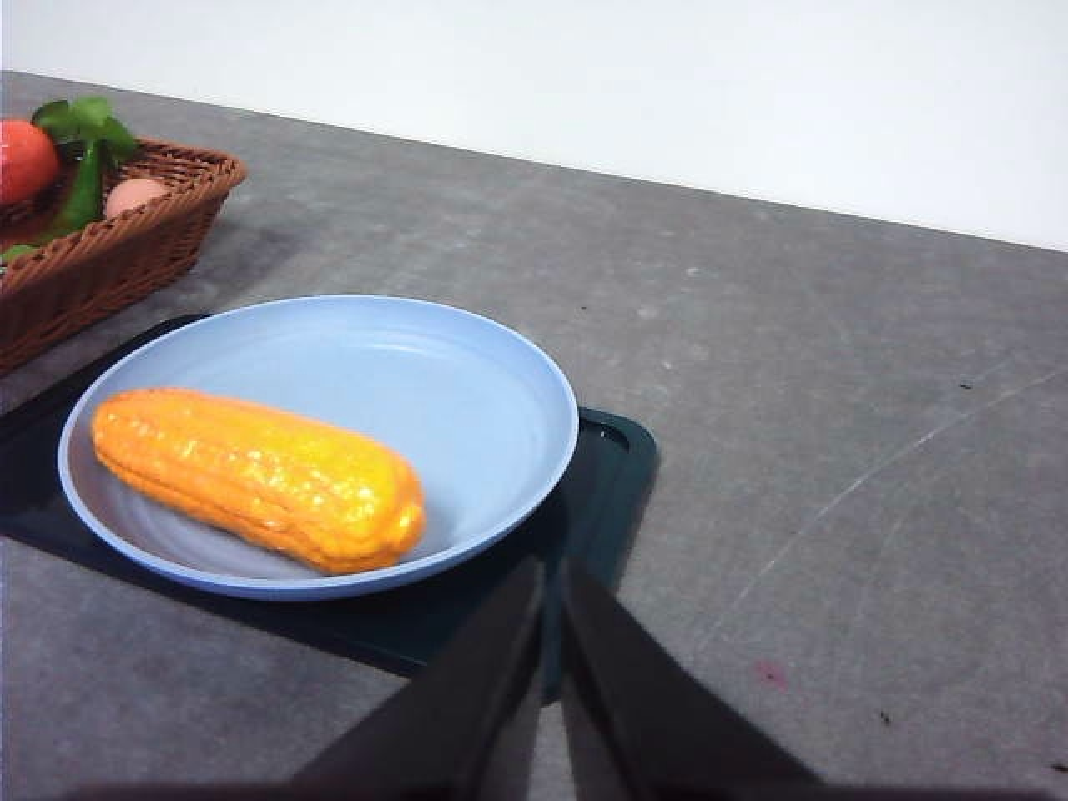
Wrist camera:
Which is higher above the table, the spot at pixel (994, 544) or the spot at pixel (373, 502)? It's the spot at pixel (373, 502).
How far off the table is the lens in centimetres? It's 21.0 centimeters up.
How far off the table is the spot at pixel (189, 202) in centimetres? Its height is 5.5 centimeters.
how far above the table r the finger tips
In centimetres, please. The drop is 11.8 centimeters.
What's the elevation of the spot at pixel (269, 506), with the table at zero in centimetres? Its height is 3.7 centimeters.
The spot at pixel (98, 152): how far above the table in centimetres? It's 6.0 centimeters up.
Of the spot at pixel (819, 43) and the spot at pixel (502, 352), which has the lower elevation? It's the spot at pixel (502, 352).
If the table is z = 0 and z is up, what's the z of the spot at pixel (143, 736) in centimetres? It's 0.0 centimeters up.
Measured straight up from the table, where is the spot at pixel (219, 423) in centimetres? Its height is 4.8 centimeters.
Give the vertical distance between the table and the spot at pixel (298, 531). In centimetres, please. Its height is 3.3 centimeters.
